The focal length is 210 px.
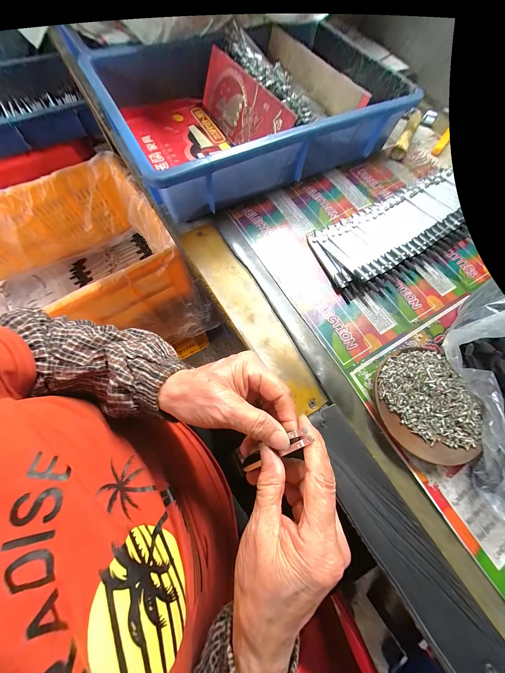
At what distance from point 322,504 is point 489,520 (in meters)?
0.208

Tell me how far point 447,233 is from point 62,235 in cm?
85.1

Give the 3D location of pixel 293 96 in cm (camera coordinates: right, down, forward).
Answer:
(5.7, -33.0, 29.2)

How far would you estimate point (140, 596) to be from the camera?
141 millimetres

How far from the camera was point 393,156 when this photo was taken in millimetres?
373

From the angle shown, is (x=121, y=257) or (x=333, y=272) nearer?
(x=333, y=272)

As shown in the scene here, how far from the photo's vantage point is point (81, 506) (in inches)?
5.75

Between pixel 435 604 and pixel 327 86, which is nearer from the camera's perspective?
pixel 435 604

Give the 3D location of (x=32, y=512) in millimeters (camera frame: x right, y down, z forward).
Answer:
(-135, 108, 130)

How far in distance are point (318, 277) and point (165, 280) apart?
381mm

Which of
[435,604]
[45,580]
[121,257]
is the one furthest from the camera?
[121,257]

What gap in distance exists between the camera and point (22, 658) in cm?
9.7

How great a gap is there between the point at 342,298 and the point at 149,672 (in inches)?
13.59

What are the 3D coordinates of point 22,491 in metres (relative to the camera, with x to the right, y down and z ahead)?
(-0.141, 0.095, 0.130)

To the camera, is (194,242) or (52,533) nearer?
(52,533)

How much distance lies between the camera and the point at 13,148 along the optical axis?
571 millimetres

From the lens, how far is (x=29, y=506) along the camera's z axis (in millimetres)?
130

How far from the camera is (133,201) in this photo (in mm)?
500

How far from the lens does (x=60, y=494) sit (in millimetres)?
140

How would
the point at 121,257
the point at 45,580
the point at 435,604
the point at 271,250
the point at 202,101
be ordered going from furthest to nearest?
the point at 121,257 → the point at 202,101 → the point at 271,250 → the point at 435,604 → the point at 45,580

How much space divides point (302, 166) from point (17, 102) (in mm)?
831

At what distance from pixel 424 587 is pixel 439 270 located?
0.349 m

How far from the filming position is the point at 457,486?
0.694 ft
